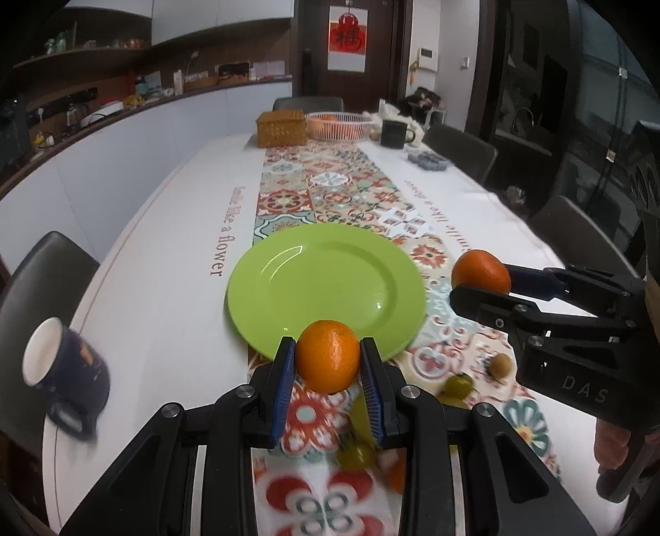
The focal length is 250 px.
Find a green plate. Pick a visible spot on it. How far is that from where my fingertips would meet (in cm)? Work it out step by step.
Where the fingertips would meet: at (326, 346), depth ≈ 13.1 cm
Green plate: at (305, 274), depth ≈ 30.4 cm
Ahead = object depth - fingertip depth = 30.4 - 13.1 = 17.3 cm
Right of the fingertips ≈ -2.5 cm
Down from the fingertips ≈ -4.2 cm
Distance = √(ahead² + right² + down²) = √(17.3² + (-2.5)² + (-4.2)²) = 18.0 cm
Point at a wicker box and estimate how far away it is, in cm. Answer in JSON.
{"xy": [280, 127], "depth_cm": 67.3}
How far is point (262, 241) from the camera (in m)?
0.320
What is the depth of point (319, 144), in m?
0.736
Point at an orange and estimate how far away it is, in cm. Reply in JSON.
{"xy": [328, 346], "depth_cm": 10.6}
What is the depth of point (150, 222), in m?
0.405
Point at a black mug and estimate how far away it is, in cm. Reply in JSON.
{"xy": [395, 131], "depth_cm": 70.8}
